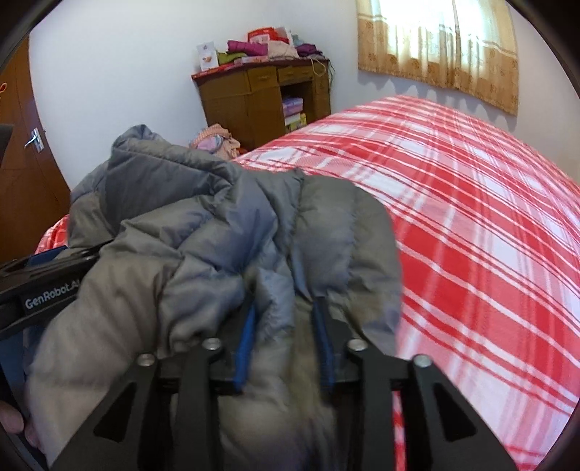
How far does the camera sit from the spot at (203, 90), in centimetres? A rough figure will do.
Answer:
113 cm
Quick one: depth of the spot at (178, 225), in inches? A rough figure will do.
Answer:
5 in
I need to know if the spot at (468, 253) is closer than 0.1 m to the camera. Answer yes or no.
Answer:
no
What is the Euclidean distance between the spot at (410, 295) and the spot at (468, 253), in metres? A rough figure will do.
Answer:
0.09 m
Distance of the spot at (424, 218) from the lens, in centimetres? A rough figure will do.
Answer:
19 cm
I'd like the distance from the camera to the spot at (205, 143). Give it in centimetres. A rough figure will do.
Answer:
124 cm
